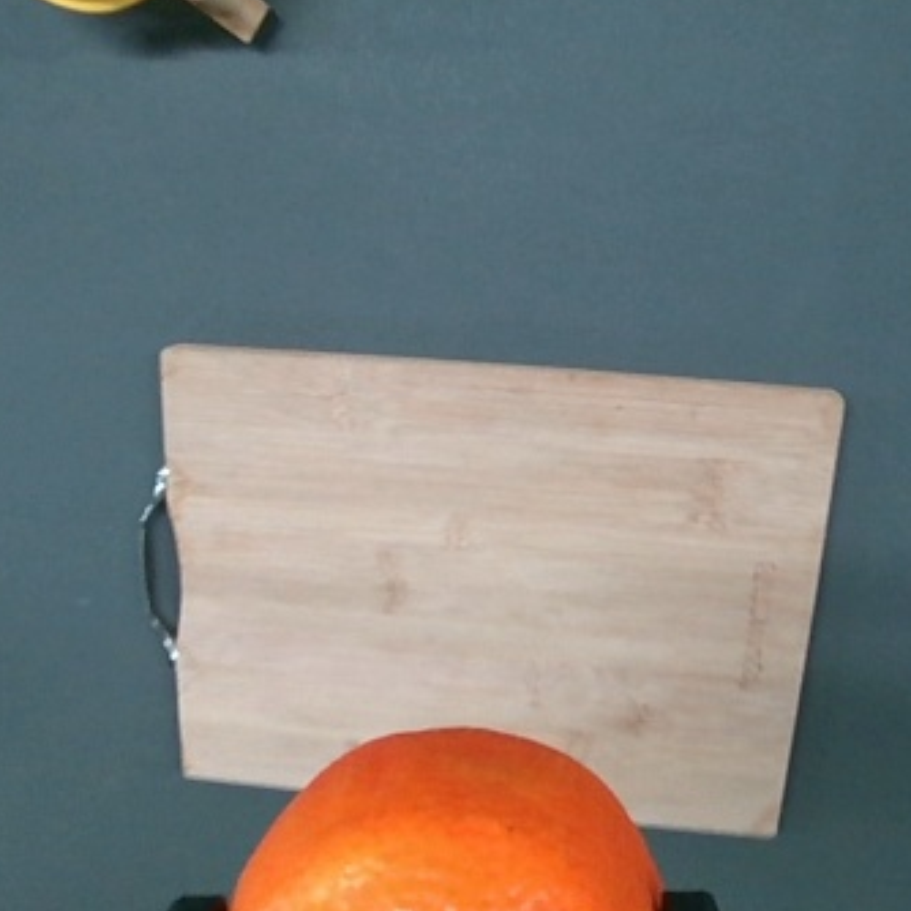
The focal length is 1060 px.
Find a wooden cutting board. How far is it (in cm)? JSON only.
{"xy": [568, 557], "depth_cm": 52.7}
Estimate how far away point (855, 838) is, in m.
0.576
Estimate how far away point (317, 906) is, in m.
0.131
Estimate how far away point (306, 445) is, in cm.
52.4
